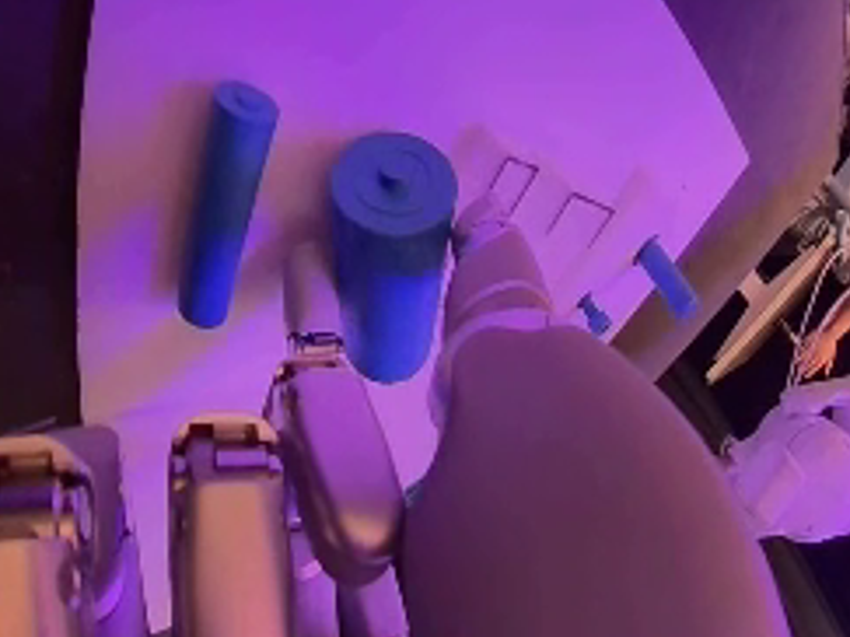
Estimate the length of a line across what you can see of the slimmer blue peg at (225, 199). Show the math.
Actual size ≈ 5.4 cm
Edges: (198, 327), (250, 84)
Size in pixels = √((250 − 198)² + (327 − 84)²) = 249 px
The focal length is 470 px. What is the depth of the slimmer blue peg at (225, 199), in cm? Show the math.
Distance = focal length × actual size ÷ size in pixels = 470 × 5.4 ÷ 249 = 10.2 cm
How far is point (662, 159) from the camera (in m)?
0.219
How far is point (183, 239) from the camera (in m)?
0.114
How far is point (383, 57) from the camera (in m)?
0.109
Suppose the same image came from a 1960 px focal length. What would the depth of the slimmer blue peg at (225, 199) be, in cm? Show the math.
Distance = focal length × actual size ÷ size in pixels = 1960 × 5.4 ÷ 249 = 42.5 cm
